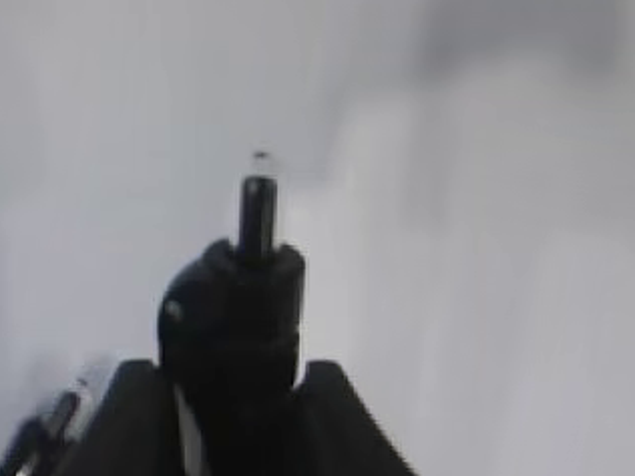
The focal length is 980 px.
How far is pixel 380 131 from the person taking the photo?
0.165 metres

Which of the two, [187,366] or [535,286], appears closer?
[187,366]

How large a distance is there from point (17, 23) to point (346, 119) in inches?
2.22

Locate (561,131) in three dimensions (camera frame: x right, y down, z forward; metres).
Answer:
(0.040, -0.018, 0.166)

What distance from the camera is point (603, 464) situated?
18.6 centimetres

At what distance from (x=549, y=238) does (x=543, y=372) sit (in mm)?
25

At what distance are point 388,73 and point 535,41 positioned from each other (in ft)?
0.078

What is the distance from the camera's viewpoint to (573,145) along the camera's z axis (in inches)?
6.57

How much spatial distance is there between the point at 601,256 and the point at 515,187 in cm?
1.9

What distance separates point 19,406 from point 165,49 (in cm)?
7.1

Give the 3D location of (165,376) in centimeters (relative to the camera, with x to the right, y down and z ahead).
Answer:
(-1.7, 1.5, 11.0)

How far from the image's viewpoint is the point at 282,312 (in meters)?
0.109

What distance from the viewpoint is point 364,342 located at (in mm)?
177

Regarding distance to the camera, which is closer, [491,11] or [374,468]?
[374,468]

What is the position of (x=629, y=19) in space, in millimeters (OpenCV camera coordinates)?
(49, -35, 160)

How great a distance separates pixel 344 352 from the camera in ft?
0.581

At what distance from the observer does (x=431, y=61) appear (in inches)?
6.34

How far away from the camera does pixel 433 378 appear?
180 mm

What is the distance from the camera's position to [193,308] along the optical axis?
10.8cm
